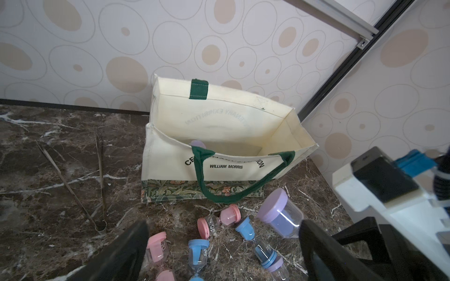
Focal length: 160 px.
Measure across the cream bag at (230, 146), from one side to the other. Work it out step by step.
True size ≈ 23.8 cm
Edges: (227, 202), (234, 89)
Size in the image = √((234 - 227)² + (202 - 89)²) = 113 px
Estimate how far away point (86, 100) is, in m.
0.466
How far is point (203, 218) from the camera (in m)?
0.350
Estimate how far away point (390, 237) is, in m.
0.148
